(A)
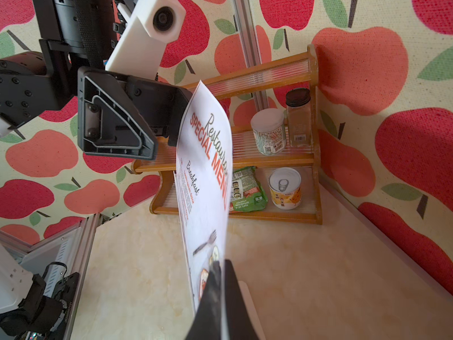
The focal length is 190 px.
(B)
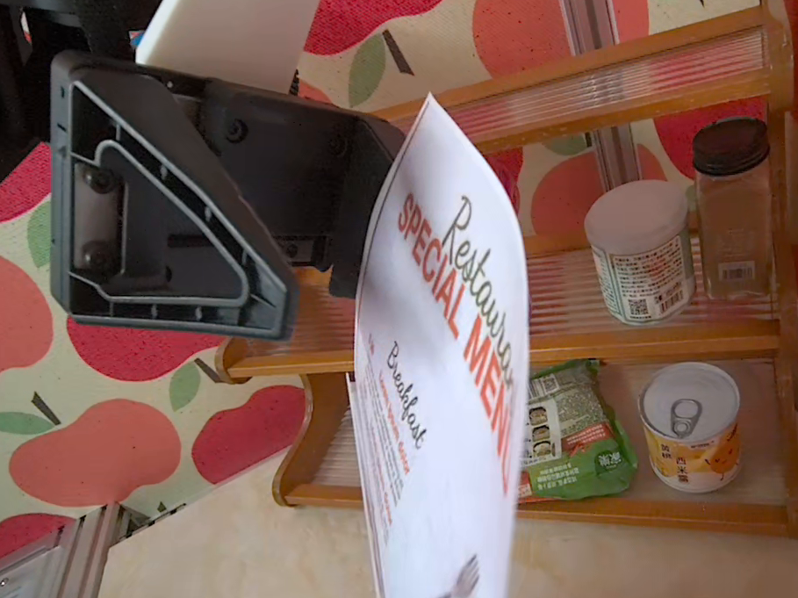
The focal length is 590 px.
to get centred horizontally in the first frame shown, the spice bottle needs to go left.
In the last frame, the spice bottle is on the right.
